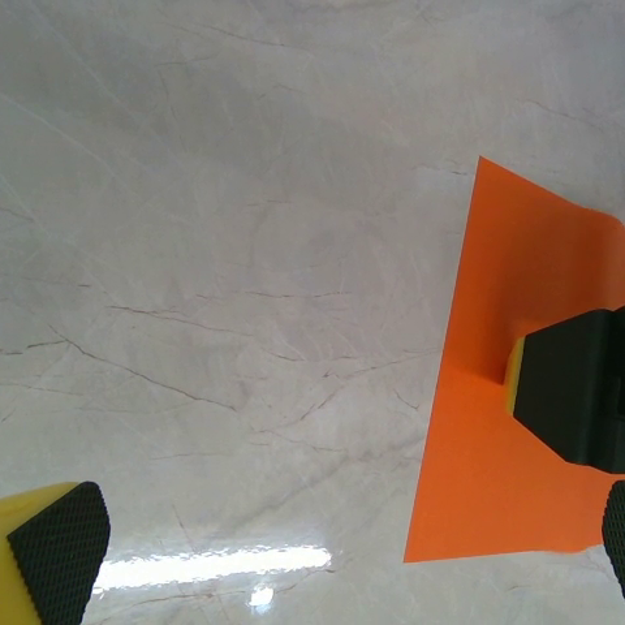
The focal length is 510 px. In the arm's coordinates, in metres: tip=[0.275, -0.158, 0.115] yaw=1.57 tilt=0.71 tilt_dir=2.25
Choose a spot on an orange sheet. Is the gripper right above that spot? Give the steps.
Orange sheet: pixel (546, 259)
Spot straight below the gripper: (190, 410)
Offset right in the picture: about 0.185 m
Offset up in the picture: about 0.058 m
Picture right, in the arm's axes = (cos(yaw), sin(yaw)) = (cos(1.57), sin(1.57)) = (0.001, 1.000)
Picture up, in the arm's axes = (-sin(yaw), cos(yaw)) = (-1.000, 0.001)
Move = offset right * picture right + offset up * picture up = 0.185 * (0.001, 1.000) + 0.058 * (-1.000, 0.001) = (-0.058, 0.185) m
Goal = tip + move = (0.275, -0.158) + (-0.058, 0.185) = (0.217, 0.027) m
Distance to move = sqrt((-0.058)^2 + 0.185^2) = 0.194 m
Lined up (within 0.02 m)? 0.194 >= 0.02, so no
